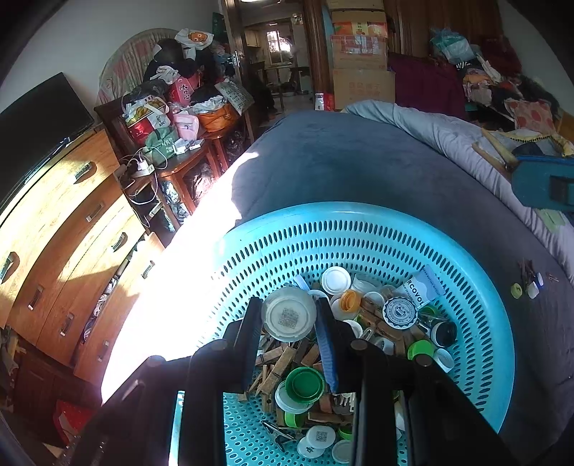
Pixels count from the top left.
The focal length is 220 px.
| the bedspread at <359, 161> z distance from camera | 58.3 cm |
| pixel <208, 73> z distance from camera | 119.4 cm |
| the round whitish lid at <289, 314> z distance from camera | 10.9 cm |
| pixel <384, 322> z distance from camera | 22.2 cm |
